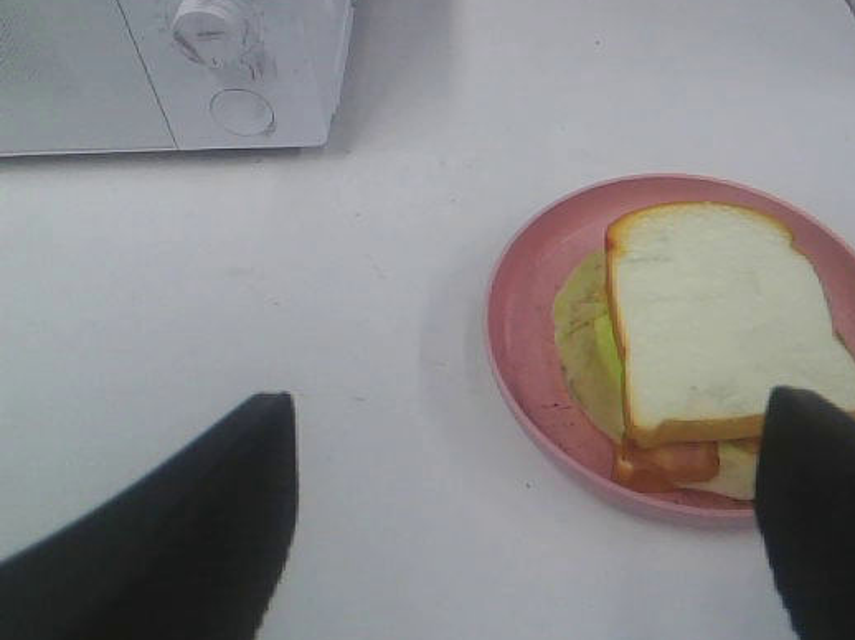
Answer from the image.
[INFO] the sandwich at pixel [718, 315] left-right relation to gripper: right
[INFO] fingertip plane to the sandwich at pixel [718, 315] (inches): 10
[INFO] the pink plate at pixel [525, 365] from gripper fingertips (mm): 308
